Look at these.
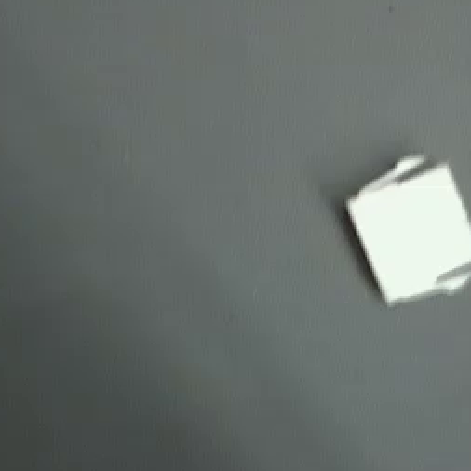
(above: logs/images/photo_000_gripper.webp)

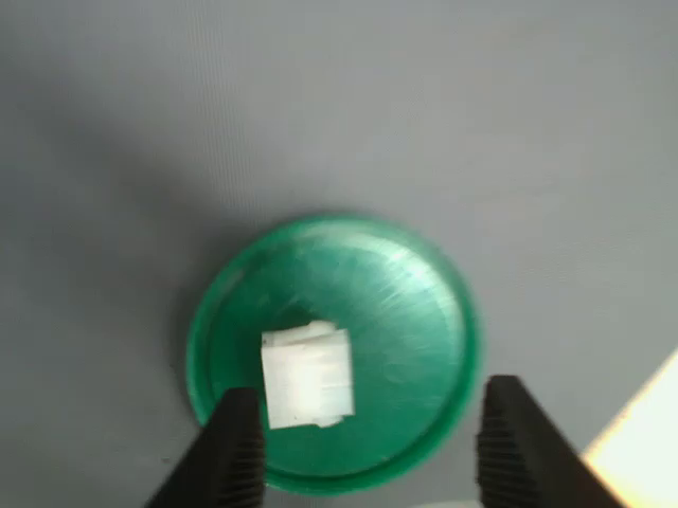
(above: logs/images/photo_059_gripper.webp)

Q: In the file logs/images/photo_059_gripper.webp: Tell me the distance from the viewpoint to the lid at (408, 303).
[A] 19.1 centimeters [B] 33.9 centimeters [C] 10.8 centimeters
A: A
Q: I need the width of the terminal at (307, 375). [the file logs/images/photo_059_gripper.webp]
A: 2.5 centimeters.
